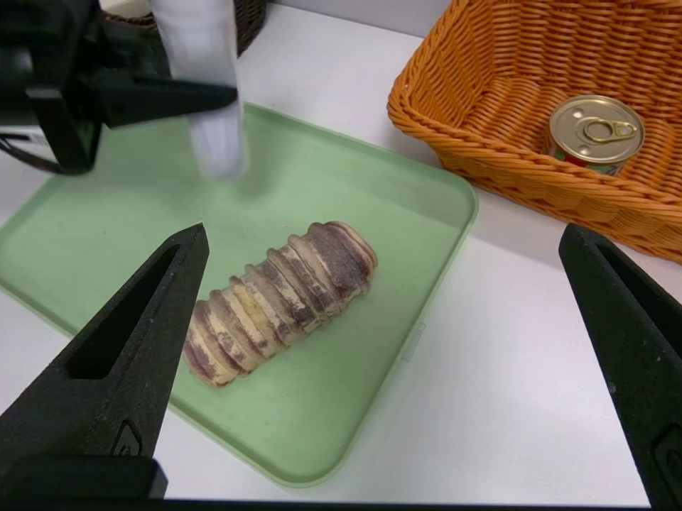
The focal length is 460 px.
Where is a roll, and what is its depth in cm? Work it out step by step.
Location: (282, 301)
Opposite edges: (253, 264), (301, 340)
Span in the image = sqrt((301 - 253)^2 + (340 - 264)^2) = 90 px
Actual span: about 6.4 cm
Depth = focal length * actual span / span in the image = 460 * 6.4 / 90 = 32.7 cm
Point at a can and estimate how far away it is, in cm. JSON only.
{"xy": [594, 134], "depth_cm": 34.1}
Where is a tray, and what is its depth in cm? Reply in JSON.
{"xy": [98, 235], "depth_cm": 41.7}
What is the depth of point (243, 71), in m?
0.51
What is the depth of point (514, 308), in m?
0.33
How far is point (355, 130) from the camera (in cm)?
43.9
